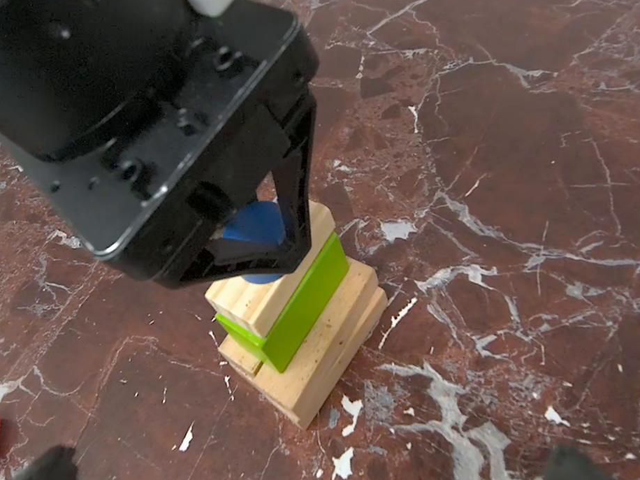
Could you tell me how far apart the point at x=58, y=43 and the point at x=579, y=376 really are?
0.232 metres.
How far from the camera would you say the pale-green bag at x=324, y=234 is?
Pale-green bag not found.
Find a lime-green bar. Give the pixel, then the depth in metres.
x=307, y=302, 0.222 metres
